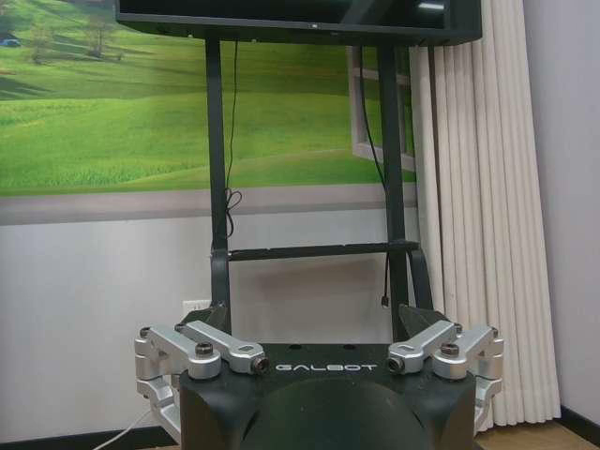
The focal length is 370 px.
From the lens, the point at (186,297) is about 1121 mm away.
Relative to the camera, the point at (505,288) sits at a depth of 1086 mm.
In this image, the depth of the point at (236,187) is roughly 1146 mm.
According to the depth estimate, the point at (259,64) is 1156 mm from the camera.
